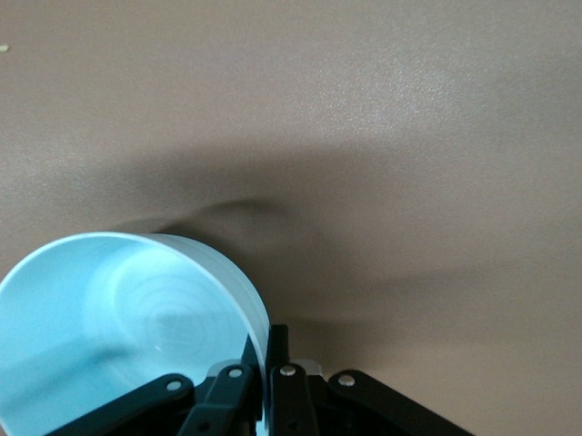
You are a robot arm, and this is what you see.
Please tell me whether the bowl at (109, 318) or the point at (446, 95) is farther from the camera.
the bowl at (109, 318)

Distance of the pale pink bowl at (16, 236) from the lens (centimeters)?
There isn't a pale pink bowl in this view.

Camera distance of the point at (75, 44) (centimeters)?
about 15.1 cm

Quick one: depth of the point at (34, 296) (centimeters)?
about 15.5 cm

